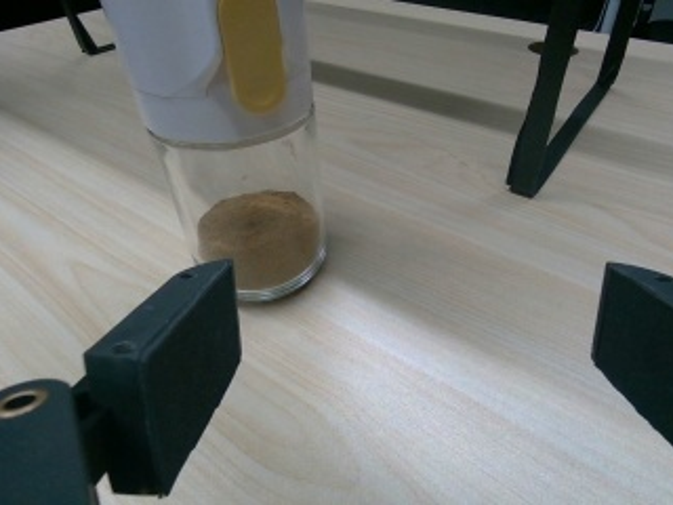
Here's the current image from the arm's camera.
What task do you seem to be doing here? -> I seem to be reaching toward a container on the table, perhaps to pick it up.
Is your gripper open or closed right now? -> It's open.
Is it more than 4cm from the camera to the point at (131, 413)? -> Yes.
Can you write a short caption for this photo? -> A clear jar with a white and yellow top stands on a pale wood-grain surface near a robot gripper.
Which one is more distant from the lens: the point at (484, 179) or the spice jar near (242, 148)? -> point at (484, 179)
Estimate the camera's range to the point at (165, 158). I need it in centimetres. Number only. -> 19.1
